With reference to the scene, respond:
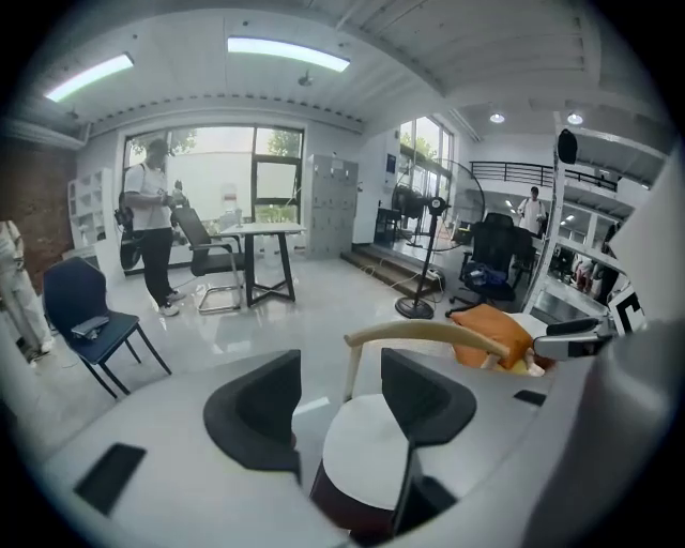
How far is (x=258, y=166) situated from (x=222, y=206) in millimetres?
1312

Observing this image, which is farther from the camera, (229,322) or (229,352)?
(229,322)

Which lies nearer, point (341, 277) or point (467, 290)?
point (467, 290)

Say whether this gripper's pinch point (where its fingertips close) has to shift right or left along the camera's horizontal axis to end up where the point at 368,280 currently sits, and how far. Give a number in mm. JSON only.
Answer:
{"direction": "right", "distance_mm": 458}

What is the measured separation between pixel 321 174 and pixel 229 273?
263.6 cm

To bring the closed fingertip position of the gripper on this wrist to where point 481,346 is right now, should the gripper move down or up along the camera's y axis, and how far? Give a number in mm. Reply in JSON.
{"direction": "down", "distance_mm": 162}

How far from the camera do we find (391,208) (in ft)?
16.056

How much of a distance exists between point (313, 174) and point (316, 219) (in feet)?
3.060

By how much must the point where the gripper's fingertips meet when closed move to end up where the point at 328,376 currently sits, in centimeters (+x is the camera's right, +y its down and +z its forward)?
(-10.5, 73.5, 92.5)

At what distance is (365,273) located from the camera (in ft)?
10.029

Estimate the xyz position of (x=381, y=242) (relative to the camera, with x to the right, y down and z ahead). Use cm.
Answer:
(115.4, -71.7, 454.7)

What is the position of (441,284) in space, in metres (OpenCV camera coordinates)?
(1.685, 0.287, 2.464)

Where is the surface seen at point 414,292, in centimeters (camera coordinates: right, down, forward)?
(103.4, 36.1, 215.1)

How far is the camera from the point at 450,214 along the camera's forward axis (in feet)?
23.055

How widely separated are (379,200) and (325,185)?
2.058 m

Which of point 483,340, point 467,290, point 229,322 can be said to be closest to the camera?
point 483,340

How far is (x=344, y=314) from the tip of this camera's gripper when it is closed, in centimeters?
174.8

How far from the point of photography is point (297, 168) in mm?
3498

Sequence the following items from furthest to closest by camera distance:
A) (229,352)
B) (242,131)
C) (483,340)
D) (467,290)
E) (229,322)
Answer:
1. (242,131)
2. (467,290)
3. (229,322)
4. (229,352)
5. (483,340)

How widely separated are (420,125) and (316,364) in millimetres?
8028

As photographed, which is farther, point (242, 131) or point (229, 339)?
point (242, 131)

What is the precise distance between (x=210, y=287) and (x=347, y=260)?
2732 millimetres

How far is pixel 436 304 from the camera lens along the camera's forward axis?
207.1cm

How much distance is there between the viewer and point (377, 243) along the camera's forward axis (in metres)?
4.331

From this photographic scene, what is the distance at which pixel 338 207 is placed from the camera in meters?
3.505

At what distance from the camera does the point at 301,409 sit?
0.781 meters

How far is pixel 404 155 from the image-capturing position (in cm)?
491.4
